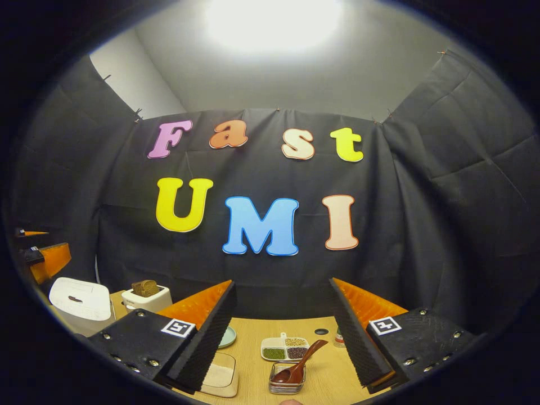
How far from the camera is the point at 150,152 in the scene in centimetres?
89.8

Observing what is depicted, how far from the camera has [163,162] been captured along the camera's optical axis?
89.8cm

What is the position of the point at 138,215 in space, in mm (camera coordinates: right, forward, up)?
(-725, 793, -78)

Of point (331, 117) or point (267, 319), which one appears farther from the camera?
point (331, 117)

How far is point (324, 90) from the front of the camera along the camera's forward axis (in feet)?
5.406

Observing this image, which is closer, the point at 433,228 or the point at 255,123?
the point at 433,228

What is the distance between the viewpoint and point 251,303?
0.706 metres

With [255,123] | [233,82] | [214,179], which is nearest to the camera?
[214,179]

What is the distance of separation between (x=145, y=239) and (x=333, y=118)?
4.713ft

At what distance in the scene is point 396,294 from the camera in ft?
1.933

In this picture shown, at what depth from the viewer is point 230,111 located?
1054mm

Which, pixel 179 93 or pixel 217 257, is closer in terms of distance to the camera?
pixel 217 257

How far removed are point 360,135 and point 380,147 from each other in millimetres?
173

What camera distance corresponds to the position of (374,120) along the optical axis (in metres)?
1.117

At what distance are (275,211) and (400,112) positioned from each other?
3.826ft

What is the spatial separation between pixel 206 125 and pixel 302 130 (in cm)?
61.0

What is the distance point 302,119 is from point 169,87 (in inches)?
78.88

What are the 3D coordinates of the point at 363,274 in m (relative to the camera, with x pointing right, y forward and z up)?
(0.445, 0.725, -0.393)

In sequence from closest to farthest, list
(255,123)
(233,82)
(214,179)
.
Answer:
(214,179) < (255,123) < (233,82)

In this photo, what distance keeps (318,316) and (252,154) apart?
1008 mm

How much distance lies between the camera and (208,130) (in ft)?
3.253

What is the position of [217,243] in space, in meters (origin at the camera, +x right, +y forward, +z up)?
(-0.243, 0.787, -0.214)

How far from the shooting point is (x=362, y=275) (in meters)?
0.722
